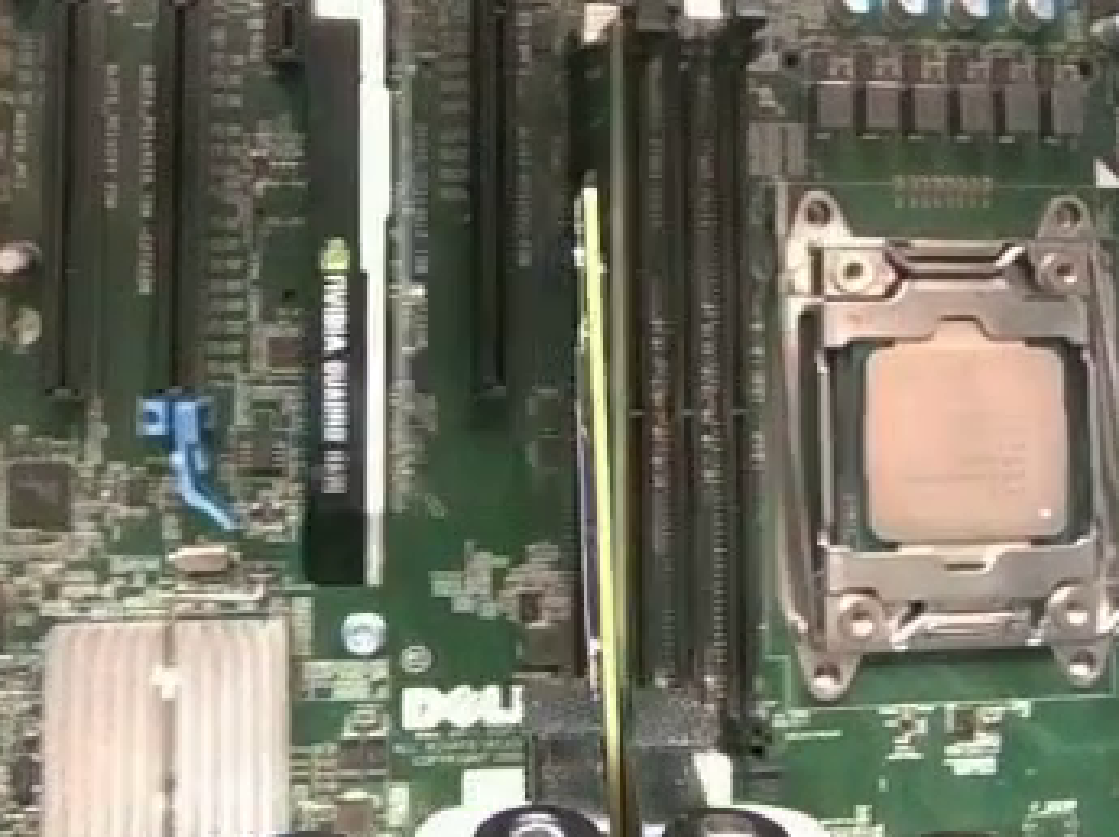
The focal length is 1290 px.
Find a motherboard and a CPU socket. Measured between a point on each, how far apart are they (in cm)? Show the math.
Motherboard: at (501, 248), depth ≈ 25.4 cm
CPU socket: at (955, 468), depth ≈ 26.0 cm
Gap across the image ≈ 10.2 cm
Depth gap = 26.0 - 25.4 = 0.6 cm
Total distance = √(gap across the image² + depth gap²) = √(10.2² + 0.6²) = 10.2 cm
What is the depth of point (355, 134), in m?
0.186
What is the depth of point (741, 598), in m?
0.256
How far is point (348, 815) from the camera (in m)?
0.247
